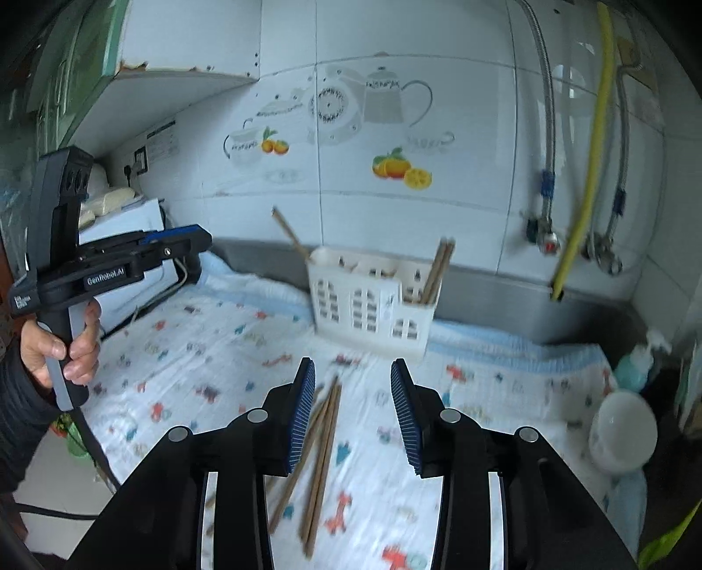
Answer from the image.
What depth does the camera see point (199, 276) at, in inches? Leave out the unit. 26.8
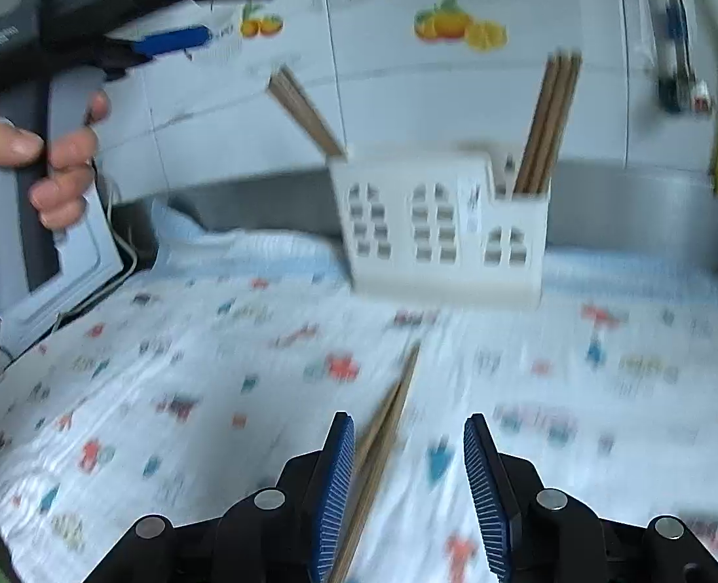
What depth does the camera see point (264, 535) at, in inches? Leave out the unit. 2.5
